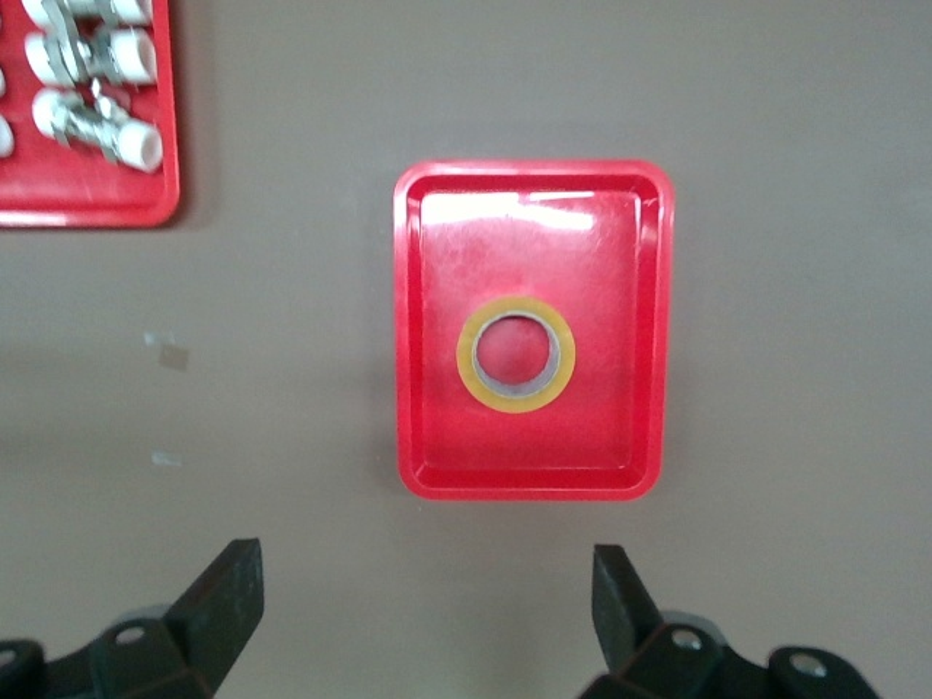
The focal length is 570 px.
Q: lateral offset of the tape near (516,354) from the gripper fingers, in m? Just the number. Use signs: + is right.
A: 0.062
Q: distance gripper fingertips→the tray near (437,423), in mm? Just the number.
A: 426
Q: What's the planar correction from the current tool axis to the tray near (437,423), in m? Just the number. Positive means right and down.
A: [-0.019, 0.064]
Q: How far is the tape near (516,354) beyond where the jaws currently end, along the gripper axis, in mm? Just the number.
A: 418
